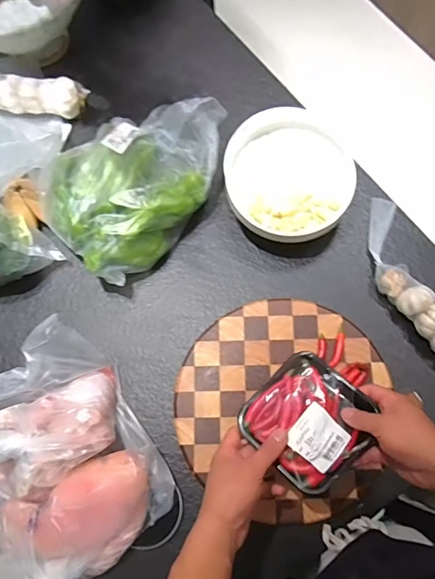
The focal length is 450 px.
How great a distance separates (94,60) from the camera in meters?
0.895

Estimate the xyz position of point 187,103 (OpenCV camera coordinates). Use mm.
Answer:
(-45, -277, 695)

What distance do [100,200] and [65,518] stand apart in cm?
44.7

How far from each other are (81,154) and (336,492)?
2.130 feet

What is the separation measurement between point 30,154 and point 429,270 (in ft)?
2.082

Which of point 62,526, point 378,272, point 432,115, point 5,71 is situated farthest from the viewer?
point 432,115

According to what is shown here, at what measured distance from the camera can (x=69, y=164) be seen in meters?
0.742

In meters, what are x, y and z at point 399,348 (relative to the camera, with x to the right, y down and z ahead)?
(0.289, 0.094, 0.695)

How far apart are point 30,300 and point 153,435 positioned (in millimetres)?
303

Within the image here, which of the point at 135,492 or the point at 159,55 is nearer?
the point at 135,492

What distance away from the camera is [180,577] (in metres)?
0.407

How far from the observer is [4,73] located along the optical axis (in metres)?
0.837

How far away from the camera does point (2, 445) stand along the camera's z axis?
56.7 cm

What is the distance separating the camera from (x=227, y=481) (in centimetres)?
47.1

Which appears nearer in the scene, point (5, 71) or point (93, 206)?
point (93, 206)

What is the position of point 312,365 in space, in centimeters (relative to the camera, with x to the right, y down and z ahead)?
(12.0, 9.5, 55.5)

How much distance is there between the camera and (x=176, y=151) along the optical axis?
740 mm

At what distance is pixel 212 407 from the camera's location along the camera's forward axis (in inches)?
25.79

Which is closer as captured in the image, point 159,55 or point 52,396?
point 52,396

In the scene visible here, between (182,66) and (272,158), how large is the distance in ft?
1.028

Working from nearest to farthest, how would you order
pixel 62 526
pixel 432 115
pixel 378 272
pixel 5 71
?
pixel 62 526, pixel 378 272, pixel 5 71, pixel 432 115

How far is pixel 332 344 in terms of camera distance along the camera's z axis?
2.200ft

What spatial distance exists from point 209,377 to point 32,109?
57.3 cm
